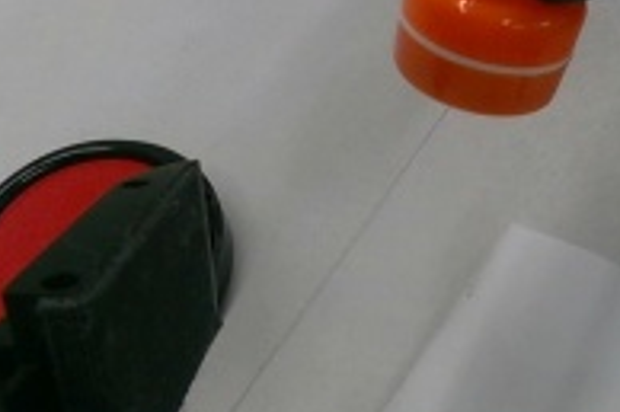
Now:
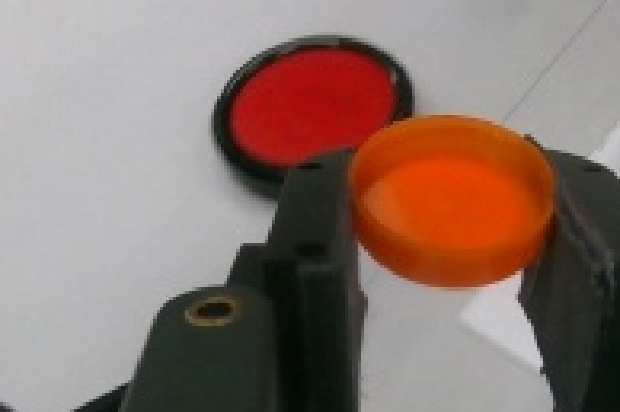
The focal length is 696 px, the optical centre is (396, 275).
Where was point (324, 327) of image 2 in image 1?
on the gripper
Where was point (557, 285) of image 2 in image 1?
on the gripper
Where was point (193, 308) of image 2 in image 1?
on the gripper
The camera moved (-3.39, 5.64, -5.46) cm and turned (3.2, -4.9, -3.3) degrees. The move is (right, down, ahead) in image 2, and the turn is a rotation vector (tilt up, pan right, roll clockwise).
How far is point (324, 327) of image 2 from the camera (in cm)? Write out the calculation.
Same point in image 1: it moves with the camera, so can't triangulate
Depth ≈ 7.9 cm
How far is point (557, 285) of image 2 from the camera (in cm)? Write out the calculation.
Same point in image 1: it moves with the camera, so can't triangulate
Depth ≈ 9.4 cm
